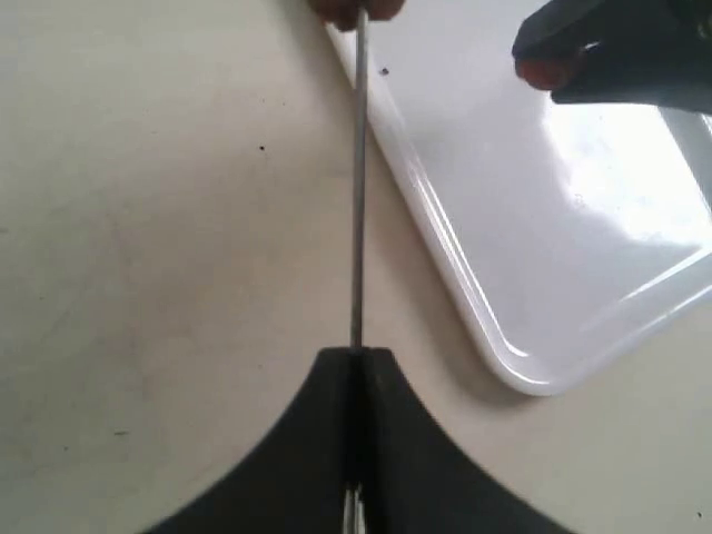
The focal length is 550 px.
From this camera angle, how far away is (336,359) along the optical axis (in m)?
0.11

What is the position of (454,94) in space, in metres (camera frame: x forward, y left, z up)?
(0.271, -0.050, 0.073)

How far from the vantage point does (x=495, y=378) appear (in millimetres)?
242

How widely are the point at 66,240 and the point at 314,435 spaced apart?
0.516 ft

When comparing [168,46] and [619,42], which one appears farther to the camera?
[168,46]

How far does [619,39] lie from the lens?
0.561 ft

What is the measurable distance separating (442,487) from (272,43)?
0.22 meters

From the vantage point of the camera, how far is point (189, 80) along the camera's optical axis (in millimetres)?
230

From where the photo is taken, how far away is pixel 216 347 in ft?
0.68

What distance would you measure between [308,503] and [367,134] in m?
0.20

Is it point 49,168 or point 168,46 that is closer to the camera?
point 49,168

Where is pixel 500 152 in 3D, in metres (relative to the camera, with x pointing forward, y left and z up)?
(0.271, -0.072, 0.044)

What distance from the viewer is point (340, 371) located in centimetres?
10.2

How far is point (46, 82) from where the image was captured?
211 mm

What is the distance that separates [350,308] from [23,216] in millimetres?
126

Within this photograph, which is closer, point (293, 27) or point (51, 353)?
point (51, 353)

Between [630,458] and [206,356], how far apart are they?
19.7 centimetres

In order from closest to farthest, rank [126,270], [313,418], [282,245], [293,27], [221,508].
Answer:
1. [221,508]
2. [313,418]
3. [126,270]
4. [282,245]
5. [293,27]

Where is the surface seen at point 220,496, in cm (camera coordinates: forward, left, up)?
(6.4, 1.5, -3.0)

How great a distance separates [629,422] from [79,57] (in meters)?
0.29

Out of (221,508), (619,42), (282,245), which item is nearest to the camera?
(221,508)

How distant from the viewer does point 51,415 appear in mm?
186

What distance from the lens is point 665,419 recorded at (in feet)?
0.87
